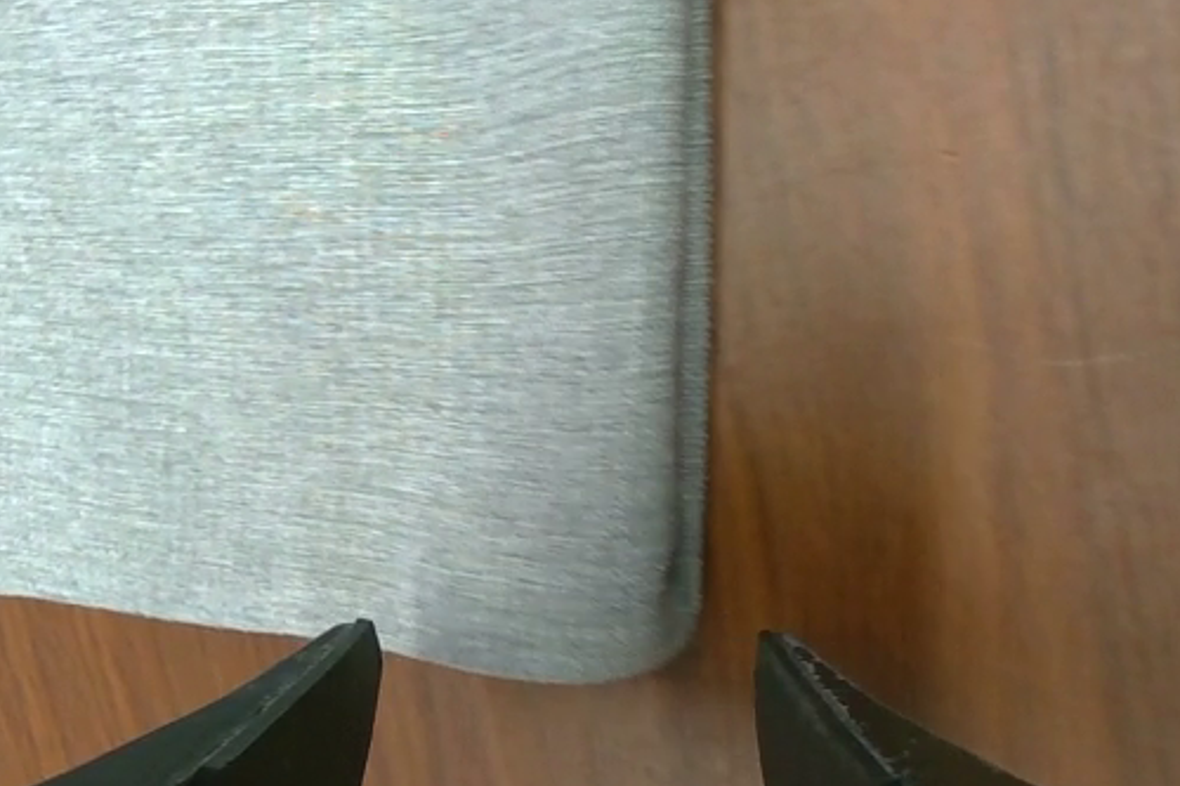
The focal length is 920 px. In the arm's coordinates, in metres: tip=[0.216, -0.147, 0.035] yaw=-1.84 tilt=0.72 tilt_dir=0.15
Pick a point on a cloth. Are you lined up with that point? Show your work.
Cloth: pixel (277, 253)
Where the gripper would land if it went straight down: (599, 619)
Error right in the picture ≈ -0.065 m
Error up in the picture ≈ 0.064 m
Picture right, in the arm's axes = (cos(yaw), sin(yaw)) = (cos(-1.84), sin(-1.84)) = (-0.266, -0.964)
Picture up, in the arm's axes = (-sin(yaw), cos(yaw)) = (0.964, -0.266)
Move = error right × picture right + error up × picture up = -0.065 × (-0.266, -0.964) + 0.064 × (0.964, -0.266) = (0.079, 0.046) m
New position = tip + move = (0.216, -0.147) + (0.079, 0.046) = (0.295, -0.101) m
Distance to move = √(0.079² + 0.046²) = 0.091 m
Lined up (within 0.02 m)? 0.091 ≥ 0.02, so no
